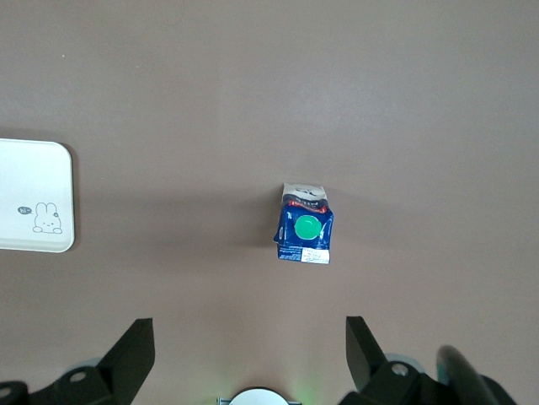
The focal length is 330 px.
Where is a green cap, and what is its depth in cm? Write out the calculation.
Pixel: (307, 227)
Opposite edges: (295, 227), (321, 227)
Size in the image = 321 - 295 = 26 px
Physical size ≈ 3.5 cm
Distance = focal length * physical size / size in the image = 330 * 3.5 / 26 = 44.4 cm
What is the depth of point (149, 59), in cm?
59.3
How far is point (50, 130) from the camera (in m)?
0.618
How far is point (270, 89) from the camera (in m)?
0.597
